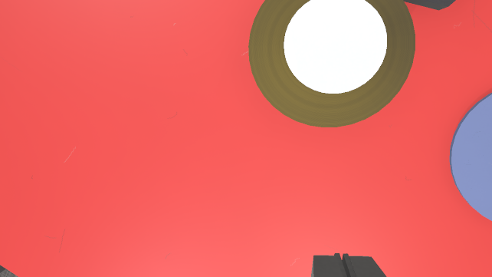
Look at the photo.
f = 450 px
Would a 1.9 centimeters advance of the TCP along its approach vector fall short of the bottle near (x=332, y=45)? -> yep
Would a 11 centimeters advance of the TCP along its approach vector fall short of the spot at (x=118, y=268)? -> yep
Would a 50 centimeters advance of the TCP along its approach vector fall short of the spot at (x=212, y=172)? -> nope
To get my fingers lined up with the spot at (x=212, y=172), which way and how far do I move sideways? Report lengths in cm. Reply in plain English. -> Centering the tool tip on the spot at (x=212, y=172) calls for a sideways translation of 3.6 centimeters to the left.
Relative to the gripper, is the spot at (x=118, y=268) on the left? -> yep
